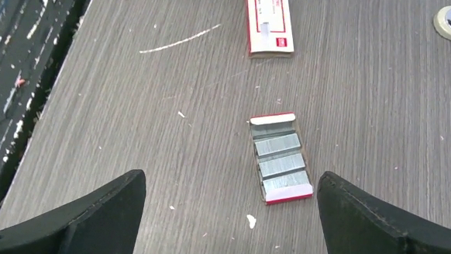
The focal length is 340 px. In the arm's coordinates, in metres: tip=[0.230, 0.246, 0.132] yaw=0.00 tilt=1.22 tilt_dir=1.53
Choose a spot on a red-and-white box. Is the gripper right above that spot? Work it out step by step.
Red-and-white box: pixel (267, 1)
Where the gripper would land: (215, 213)
Error right in the image ~ 0.046 m
Error up in the image ~ 0.193 m
Image right, in the arm's axes = (cos(yaw), sin(yaw)) = (cos(0.00), sin(0.00)) = (1.000, 0.000)
Image up, in the arm's axes = (-sin(yaw), cos(yaw)) = (0.000, 1.000)
Move = error right * image right + error up * image up = 0.046 * (1.000, 0.000) + 0.193 * (0.000, 1.000) = (0.046, 0.193) m
Target = tip + move = (0.230, 0.246) + (0.046, 0.193) = (0.276, 0.439) m
Length of the move = sqrt(0.046**2 + 0.193**2) = 0.198 m
Lined up (within 0.02 m)? 0.198 >= 0.02, so no
